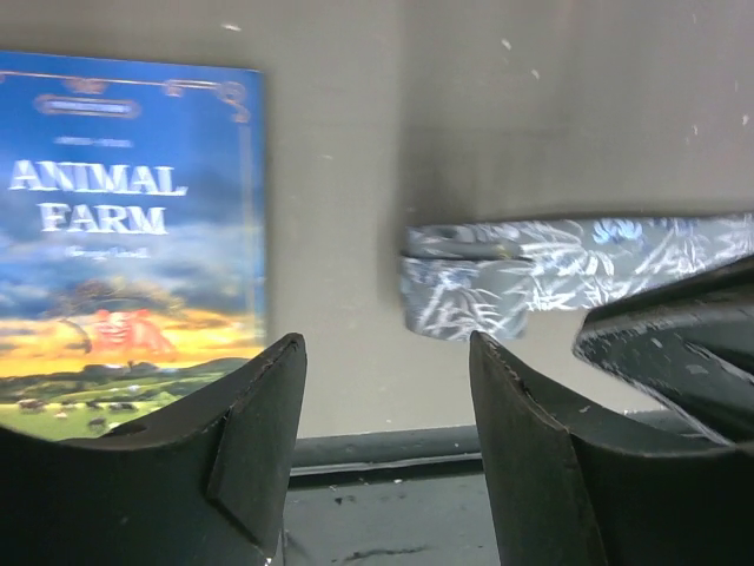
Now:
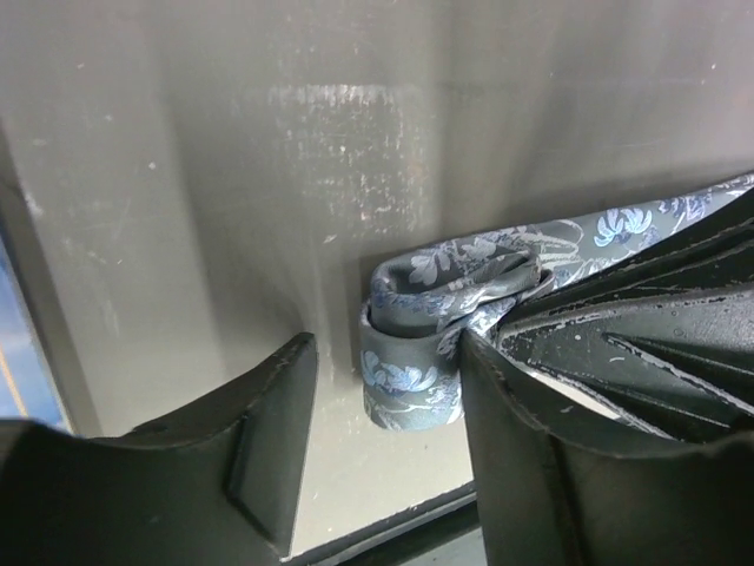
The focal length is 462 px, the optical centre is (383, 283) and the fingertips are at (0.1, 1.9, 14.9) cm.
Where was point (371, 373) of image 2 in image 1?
[411, 296]
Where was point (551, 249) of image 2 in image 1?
[560, 239]
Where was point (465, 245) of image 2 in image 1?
[496, 227]
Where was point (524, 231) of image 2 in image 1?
[539, 224]
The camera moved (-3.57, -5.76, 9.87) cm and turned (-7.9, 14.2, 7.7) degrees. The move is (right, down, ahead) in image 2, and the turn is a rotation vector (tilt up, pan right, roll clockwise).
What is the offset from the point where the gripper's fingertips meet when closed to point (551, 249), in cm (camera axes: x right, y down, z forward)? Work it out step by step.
In image 1: (560, 239)
Lens distortion: small
Corrected for the turn = (560, 239) rotated by (7.9, -14.2, -7.7) degrees = (429, 163)
Disparity in x = 429 - 551 = -122 px
Pixels from centre = 429 - 383 = 46 px
Depth = (focal length · move right - pixels from centre · move ahead) / disparity = (462 · (-3.57) - 46 · 9.87) / (-122) = (-1649.34 - 454.02) / (-122) = -2103.36 / (-122) = 17.2 cm
Right of the camera = (x - centre x) · depth / focal length = (551 - 383) · 17.2 / 462 = 6.3 cm
Down from the camera = (y - centre y) · depth / focal length = (249 - 283) · 17.2 / 462 = -1.3 cm
From the fingertips = (right, down, depth) - fingertips = (6.3, -1.3, 17.2) - (0.1, 1.9, 14.9) = (6.2, -3.2, 2.3) cm
If I closed now, would that point be between the fingertips? no
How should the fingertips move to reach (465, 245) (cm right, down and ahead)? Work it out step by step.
In image 1: (496, 227)
Lens distortion: small
Corrected for the turn = (496, 227) rotated by (7.9, -14.2, -7.7) degrees = (368, 156)
Disparity in x = 368 - 465 = -97 px
Pixels from centre = 368 - 383 = -15 px
Depth = (focal length · move right - pixels from centre · move ahead) / disparity = (462 · (-3.57) - (-15) · 9.87) / (-97) = (-1649.34 - (-148.05)) / (-97) = -1501.29 / (-97) = 15.5 cm
Right of the camera = (x - centre x) · depth / focal length = (465 - 383) · 15.5 / 462 = 2.8 cm
Down from the camera = (y - centre y) · depth / focal length = (245 - 283) · 15.5 / 462 = -1.3 cm
From the fingertips = (right, down, depth) - fingertips = (2.8, -1.3, 15.5) - (0.1, 1.9, 14.9) = (2.7, -3.2, 0.6) cm
If I closed now, would that point be between the fingertips? no
